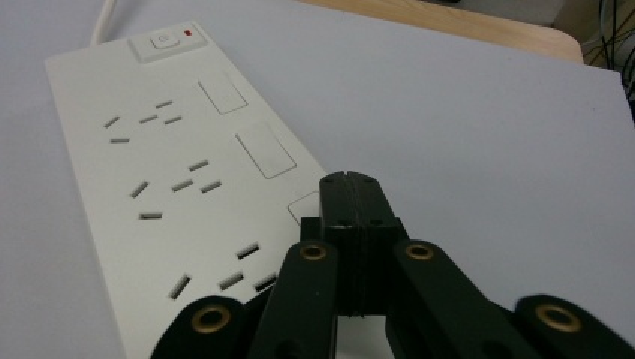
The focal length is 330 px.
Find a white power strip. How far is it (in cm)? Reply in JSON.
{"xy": [199, 175], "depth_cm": 12.7}
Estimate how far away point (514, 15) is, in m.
1.59
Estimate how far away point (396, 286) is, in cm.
7.1
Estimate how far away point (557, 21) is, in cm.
151.1
